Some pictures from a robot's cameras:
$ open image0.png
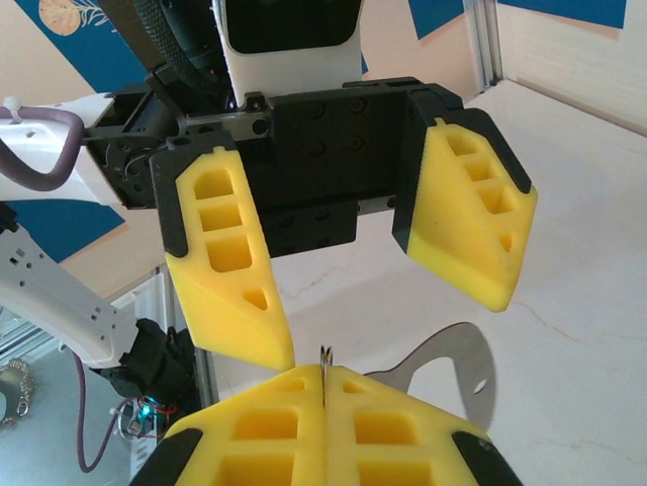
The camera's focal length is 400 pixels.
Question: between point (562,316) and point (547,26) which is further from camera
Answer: point (547,26)

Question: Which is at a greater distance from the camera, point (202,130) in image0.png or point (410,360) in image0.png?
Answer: point (410,360) in image0.png

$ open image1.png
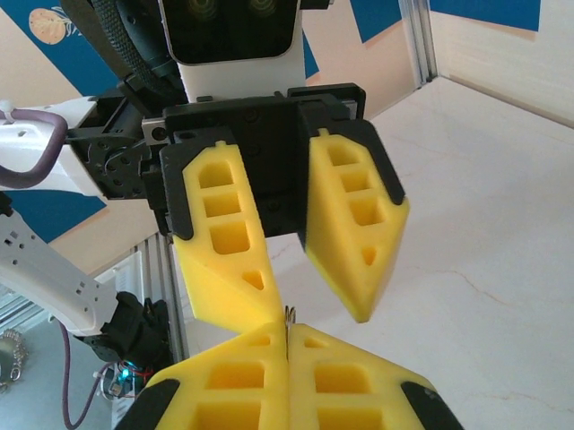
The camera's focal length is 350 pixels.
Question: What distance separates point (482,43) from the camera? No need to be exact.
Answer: 634 millimetres

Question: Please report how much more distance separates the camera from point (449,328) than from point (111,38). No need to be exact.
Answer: 254 millimetres

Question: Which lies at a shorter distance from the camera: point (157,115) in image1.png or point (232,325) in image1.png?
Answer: point (232,325) in image1.png

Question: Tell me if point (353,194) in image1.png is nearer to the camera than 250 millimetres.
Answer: yep

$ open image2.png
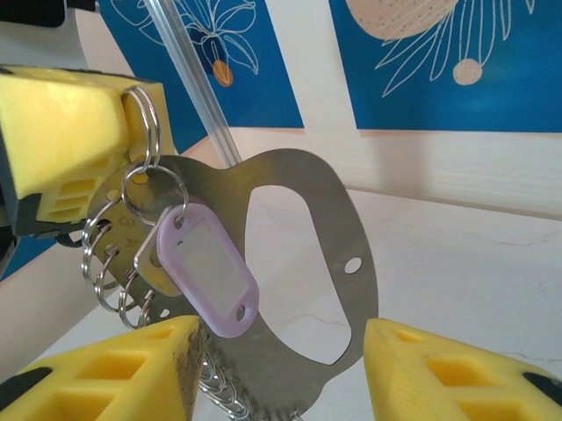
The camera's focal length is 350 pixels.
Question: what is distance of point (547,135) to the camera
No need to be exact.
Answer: 444 millimetres

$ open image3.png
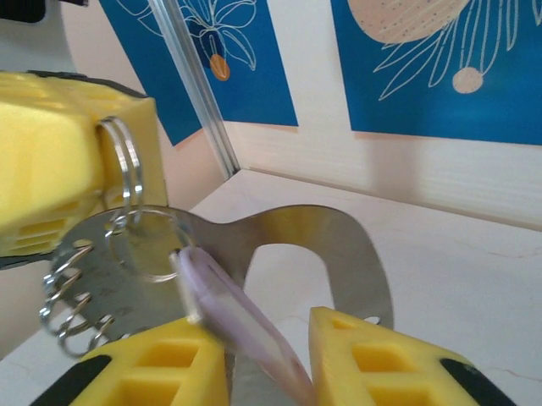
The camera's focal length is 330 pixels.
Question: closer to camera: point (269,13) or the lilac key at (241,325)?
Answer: the lilac key at (241,325)

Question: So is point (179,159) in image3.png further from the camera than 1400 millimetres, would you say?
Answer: nope

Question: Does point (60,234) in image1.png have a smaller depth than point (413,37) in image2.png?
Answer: nope

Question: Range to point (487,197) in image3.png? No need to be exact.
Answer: 514 millimetres

